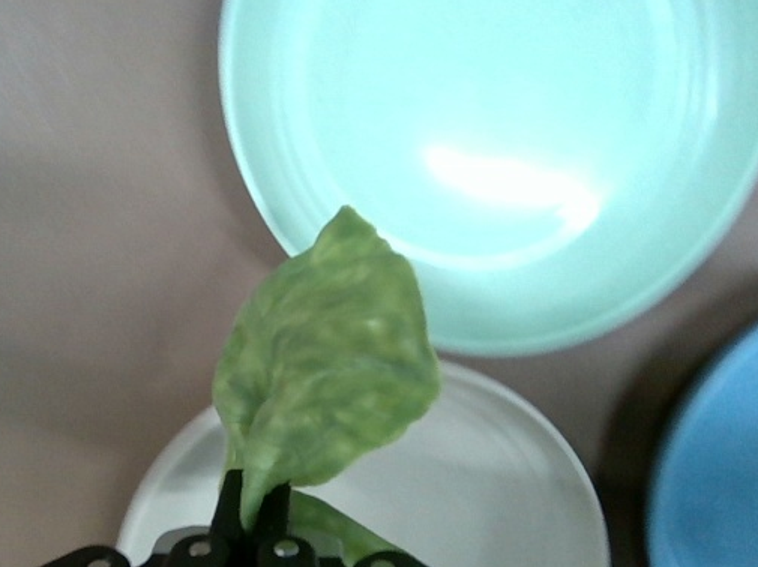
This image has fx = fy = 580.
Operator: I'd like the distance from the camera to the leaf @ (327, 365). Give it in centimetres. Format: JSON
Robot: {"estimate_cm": 13.4}
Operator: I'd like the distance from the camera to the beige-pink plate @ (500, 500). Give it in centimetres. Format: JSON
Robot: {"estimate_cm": 24.2}
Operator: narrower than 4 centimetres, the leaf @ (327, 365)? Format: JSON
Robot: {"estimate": false}
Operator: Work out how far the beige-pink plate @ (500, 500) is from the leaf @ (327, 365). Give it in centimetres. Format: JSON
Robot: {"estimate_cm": 15.0}
